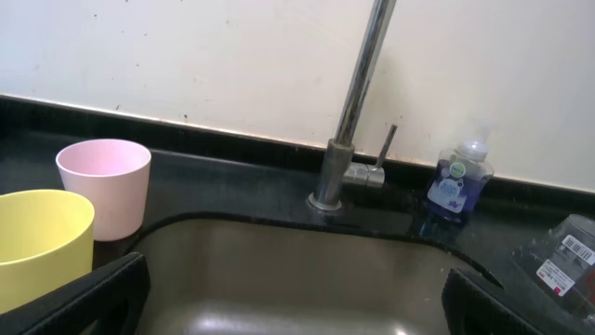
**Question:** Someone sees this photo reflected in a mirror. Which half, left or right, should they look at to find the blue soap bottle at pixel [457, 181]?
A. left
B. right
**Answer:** A.

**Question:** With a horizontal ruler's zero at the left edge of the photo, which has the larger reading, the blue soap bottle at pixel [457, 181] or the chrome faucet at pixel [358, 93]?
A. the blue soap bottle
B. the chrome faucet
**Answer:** A.

